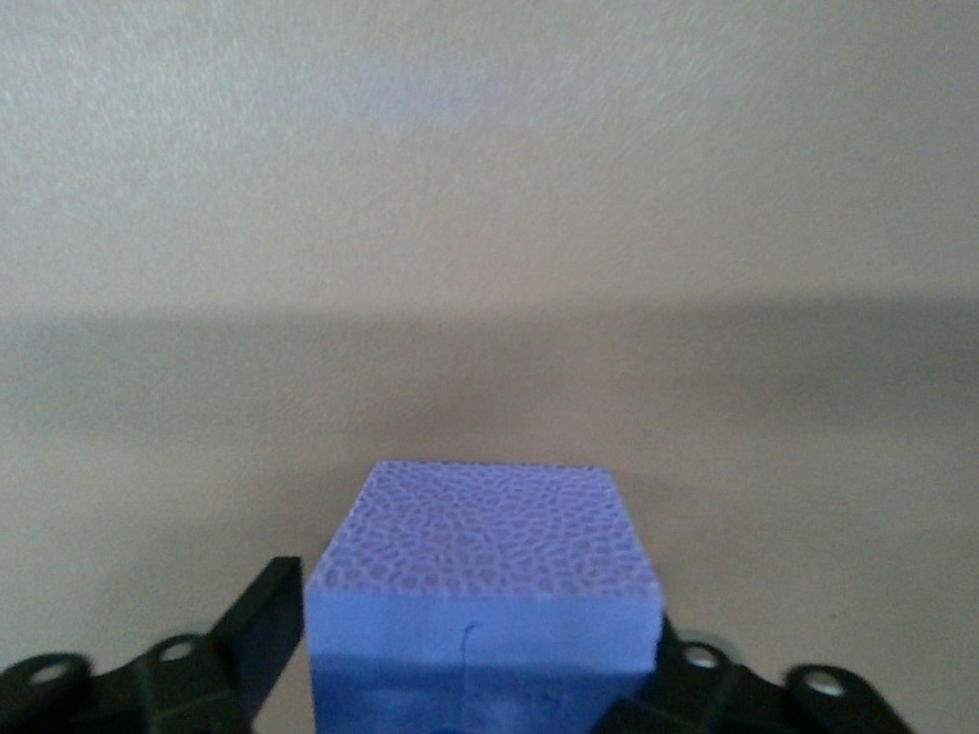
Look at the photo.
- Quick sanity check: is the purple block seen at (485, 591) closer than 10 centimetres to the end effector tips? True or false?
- True
